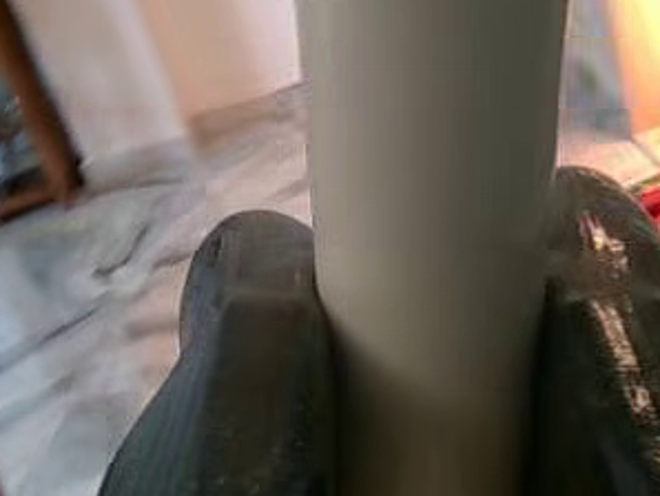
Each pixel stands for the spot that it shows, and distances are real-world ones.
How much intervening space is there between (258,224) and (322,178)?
1.9cm

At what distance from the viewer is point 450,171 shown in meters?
0.067

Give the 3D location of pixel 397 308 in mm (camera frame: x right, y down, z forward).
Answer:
(5, 5, 73)

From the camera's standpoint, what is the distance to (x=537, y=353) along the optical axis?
0.251ft

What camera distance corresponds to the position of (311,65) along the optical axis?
6.8cm

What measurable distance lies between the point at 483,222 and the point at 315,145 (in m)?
0.015

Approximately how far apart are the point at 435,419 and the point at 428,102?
0.092 ft

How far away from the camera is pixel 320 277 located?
77 mm

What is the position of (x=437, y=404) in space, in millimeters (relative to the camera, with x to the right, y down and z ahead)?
(9, 13, 76)

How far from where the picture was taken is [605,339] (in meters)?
0.068

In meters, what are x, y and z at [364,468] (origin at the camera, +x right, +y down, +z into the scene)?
(0.003, 0.020, 0.082)

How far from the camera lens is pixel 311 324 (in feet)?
0.235

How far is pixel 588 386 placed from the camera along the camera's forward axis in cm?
6.6

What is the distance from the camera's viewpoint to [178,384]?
0.066m

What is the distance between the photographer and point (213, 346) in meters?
0.067
